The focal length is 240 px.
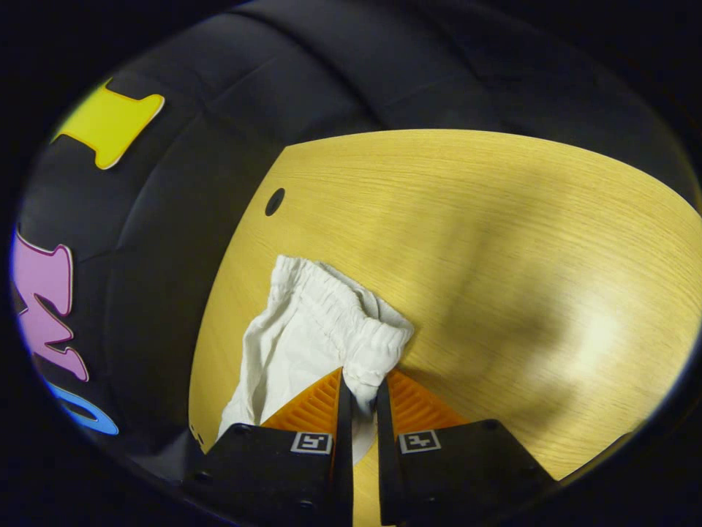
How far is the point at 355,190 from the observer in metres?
0.225

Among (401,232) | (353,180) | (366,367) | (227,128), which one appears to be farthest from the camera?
(227,128)

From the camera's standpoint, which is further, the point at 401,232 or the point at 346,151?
the point at 346,151

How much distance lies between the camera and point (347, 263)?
194mm

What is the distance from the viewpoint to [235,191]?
0.431 metres

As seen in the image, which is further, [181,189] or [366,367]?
[181,189]

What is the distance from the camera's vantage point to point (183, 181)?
350 millimetres

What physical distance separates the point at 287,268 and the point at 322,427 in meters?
0.156

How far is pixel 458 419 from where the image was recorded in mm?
67

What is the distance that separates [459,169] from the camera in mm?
151

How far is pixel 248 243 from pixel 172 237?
0.200 m

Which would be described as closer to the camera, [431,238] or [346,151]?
[431,238]

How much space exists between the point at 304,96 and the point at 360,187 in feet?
1.356

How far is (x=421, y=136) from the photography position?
0.191 m

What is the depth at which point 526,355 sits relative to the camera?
8.5 cm

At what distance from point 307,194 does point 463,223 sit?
215 millimetres

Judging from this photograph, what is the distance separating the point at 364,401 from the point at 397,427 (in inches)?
1.40

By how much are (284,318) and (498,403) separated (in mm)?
185

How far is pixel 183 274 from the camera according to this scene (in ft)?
1.403

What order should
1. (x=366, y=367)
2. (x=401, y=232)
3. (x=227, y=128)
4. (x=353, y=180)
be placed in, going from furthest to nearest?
(x=227, y=128)
(x=353, y=180)
(x=401, y=232)
(x=366, y=367)

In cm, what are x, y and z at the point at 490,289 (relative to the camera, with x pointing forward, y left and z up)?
(11.2, -7.6, -1.6)

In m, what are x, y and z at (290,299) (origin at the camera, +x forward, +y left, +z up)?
(0.206, 0.055, -0.037)

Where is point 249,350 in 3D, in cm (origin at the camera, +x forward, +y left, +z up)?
(20.2, 10.1, -9.6)
